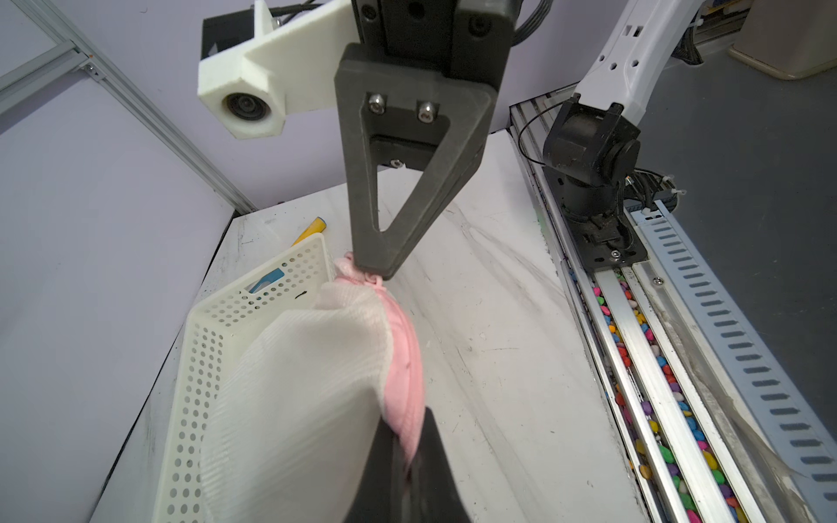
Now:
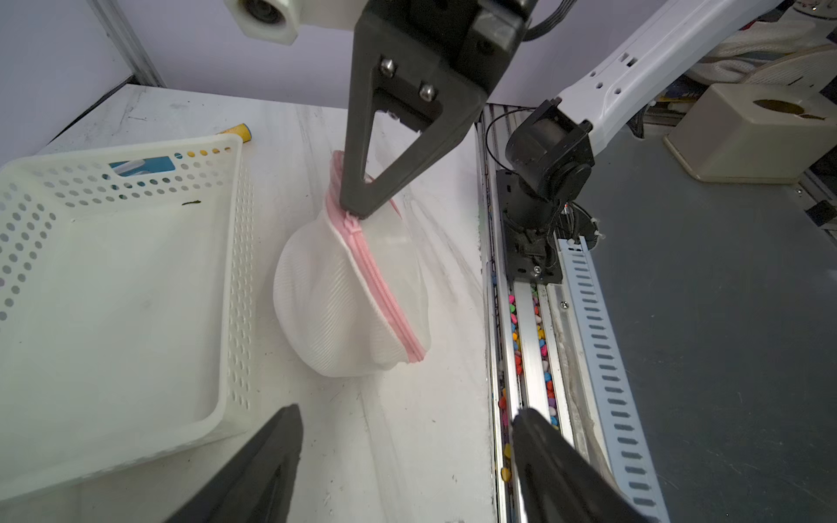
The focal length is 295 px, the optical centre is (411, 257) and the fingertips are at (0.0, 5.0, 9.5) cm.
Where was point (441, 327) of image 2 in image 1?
[533, 340]
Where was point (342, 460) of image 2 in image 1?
[478, 482]
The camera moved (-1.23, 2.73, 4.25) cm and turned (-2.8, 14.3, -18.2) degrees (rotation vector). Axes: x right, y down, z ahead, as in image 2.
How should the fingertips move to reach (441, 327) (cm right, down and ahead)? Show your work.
Same point in image 1: (533, 340)
Lens distortion: small, but non-square pixels can throw off triangulation
Estimated depth ≈ 34.4 cm
Right of the camera ≈ 3.5 cm
Down from the camera ≈ 7.7 cm
Offset = (right, down, depth) - fingertips = (3.5, 7.7, 34.4) - (0.0, 5.0, 9.5) = (3.5, 2.7, 24.9) cm
Between the fingers? no
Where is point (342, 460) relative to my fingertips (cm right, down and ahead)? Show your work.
Same point in image 1: (478, 482)
Lens distortion: small
With the camera's turn undone = (478, 482) rotated by (2.8, -14.3, 18.2) degrees = (335, 459)
Shift in x = 335 - 342 = -7 px, too small to triangulate
Estimated depth ≈ 26.6 cm
Right of the camera ≈ -6.2 cm
Down from the camera ≈ 17.2 cm
Offset = (right, down, depth) - fingertips = (-6.2, 17.2, 26.6) - (0.0, 5.0, 9.5) = (-6.2, 12.2, 17.1) cm
Between the fingers? no
